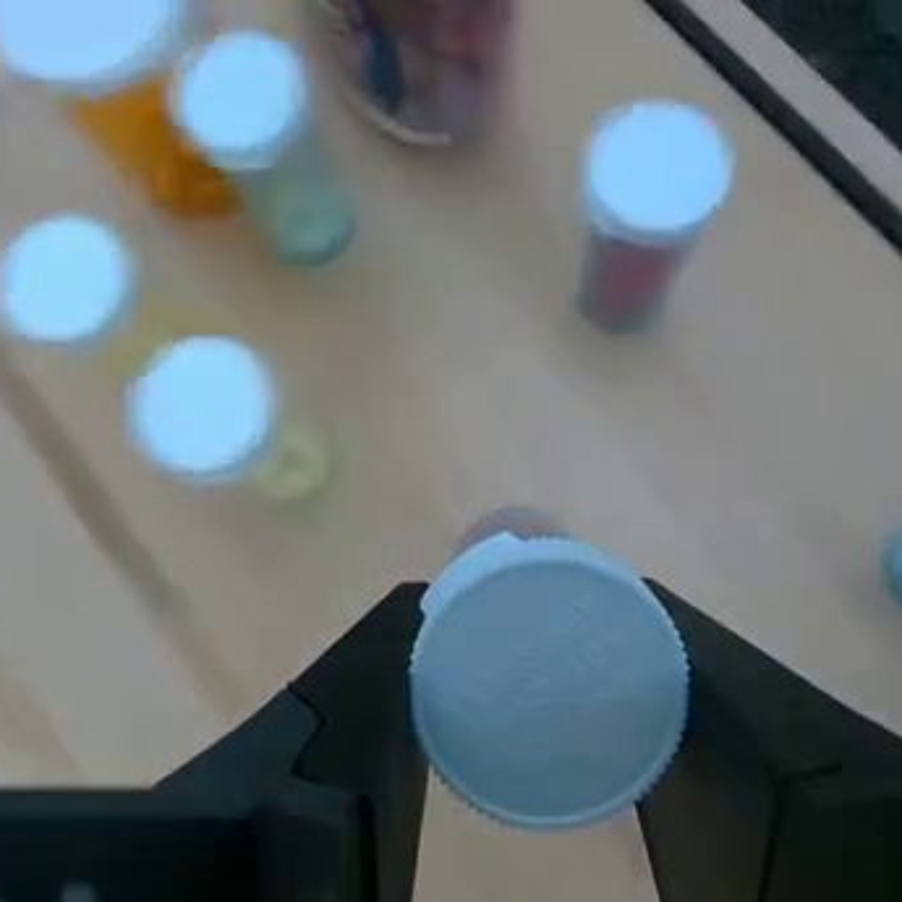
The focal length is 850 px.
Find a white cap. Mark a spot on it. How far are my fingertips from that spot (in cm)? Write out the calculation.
Where the fingertips would meet: pixel (517, 621), depth ≈ 10.9 cm
White cap: pixel (660, 152), depth ≈ 15.5 cm
Ahead = object depth - fingertip depth = 15.5 - 10.9 = 4.6 cm
Right of the fingertips ≈ 3.1 cm
Down from the fingertips ≈ -7.8 cm
Distance = √(ahead² + right² + down²) = √(4.6² + 3.1² + (-7.8)²) = 9.6 cm
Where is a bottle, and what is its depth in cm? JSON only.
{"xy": [241, 87], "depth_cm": 16.5}
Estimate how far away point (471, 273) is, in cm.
21.9
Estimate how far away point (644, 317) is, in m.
0.204
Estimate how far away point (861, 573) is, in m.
0.197
